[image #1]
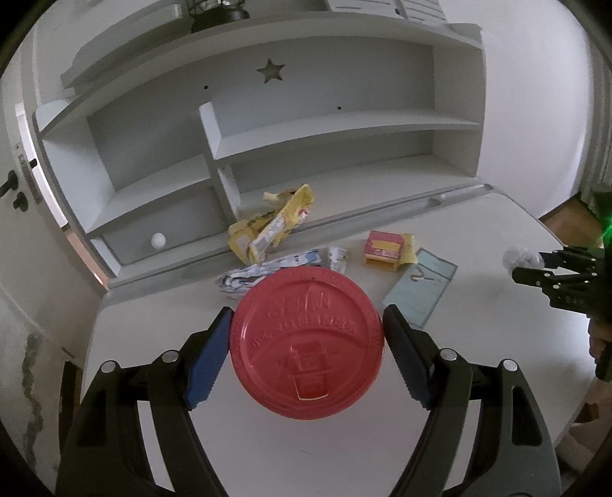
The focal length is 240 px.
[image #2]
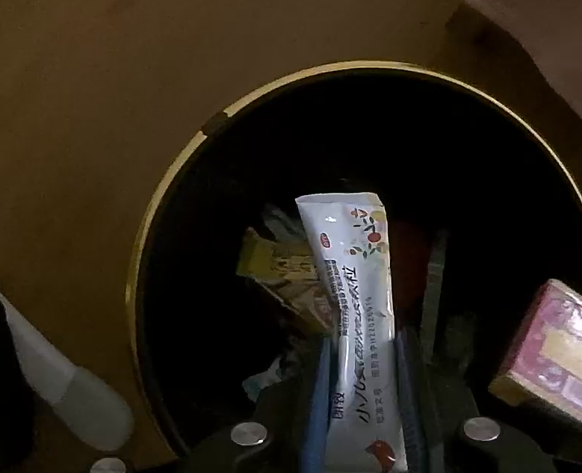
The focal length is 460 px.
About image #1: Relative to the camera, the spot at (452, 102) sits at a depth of 14.2 inches.
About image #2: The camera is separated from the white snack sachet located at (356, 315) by 5.1 inches.
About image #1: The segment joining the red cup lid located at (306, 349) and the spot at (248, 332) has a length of 1.1 inches.
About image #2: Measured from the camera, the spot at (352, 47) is 19.0 inches away.
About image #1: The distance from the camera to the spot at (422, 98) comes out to 15.7 inches.
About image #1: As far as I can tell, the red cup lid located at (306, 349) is 3.8 inches from the camera.
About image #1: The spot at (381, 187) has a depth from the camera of 15.6 inches.
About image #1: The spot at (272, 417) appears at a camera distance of 6.5 inches.
